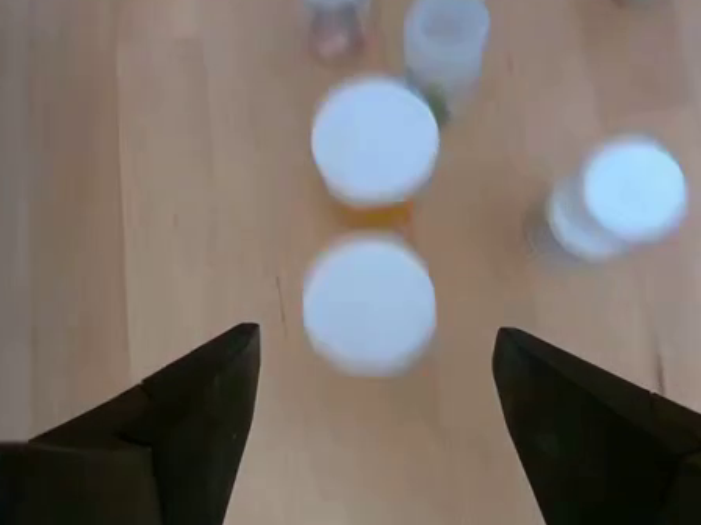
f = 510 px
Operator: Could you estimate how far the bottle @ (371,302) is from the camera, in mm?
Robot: 182 millimetres
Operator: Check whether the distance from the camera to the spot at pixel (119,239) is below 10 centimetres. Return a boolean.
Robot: false
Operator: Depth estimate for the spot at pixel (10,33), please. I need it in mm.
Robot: 277 millimetres
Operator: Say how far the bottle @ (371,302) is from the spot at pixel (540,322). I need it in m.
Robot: 0.103 metres
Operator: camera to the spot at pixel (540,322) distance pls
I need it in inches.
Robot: 9.5 inches
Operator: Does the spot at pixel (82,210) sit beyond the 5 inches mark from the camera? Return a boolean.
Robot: true
